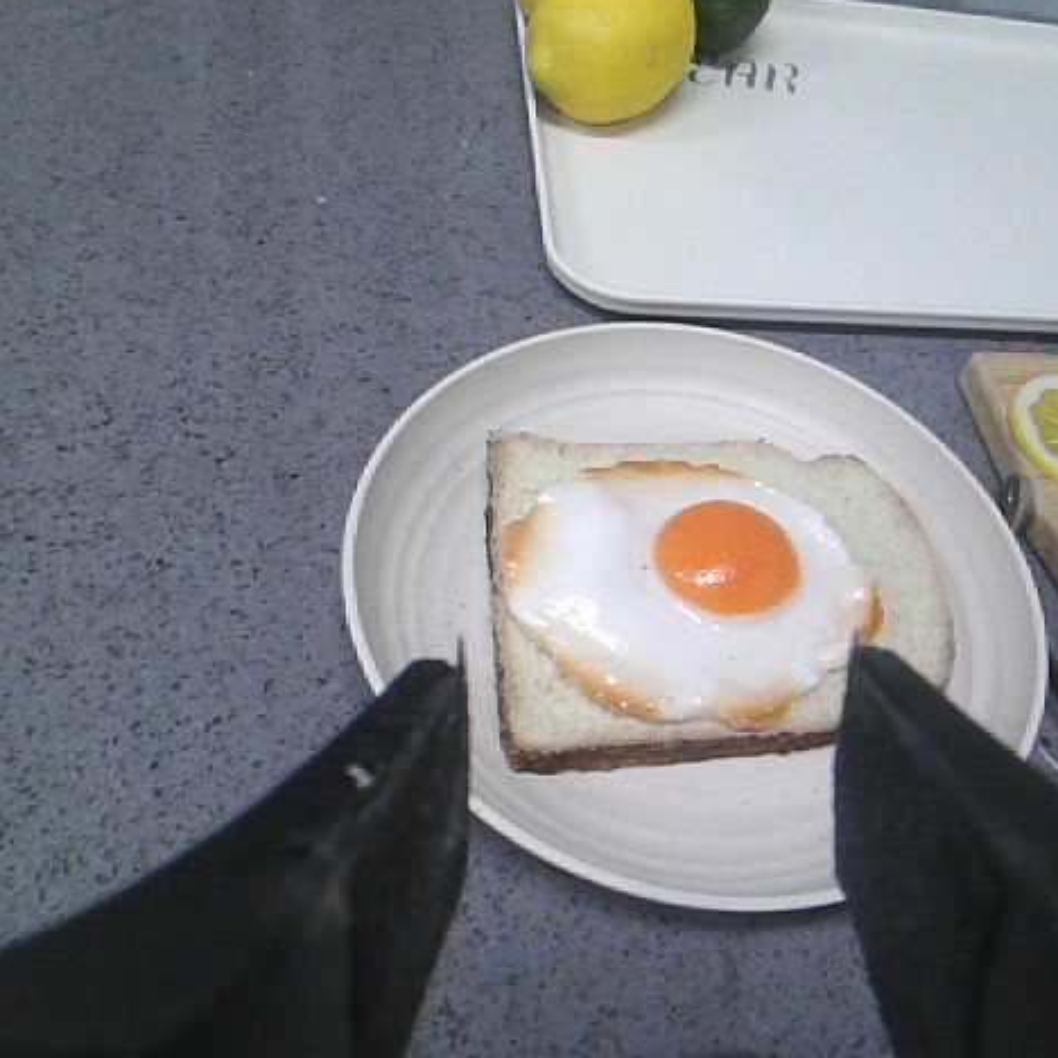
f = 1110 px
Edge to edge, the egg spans 9.0 cm.
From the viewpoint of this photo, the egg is 30.9 cm away.
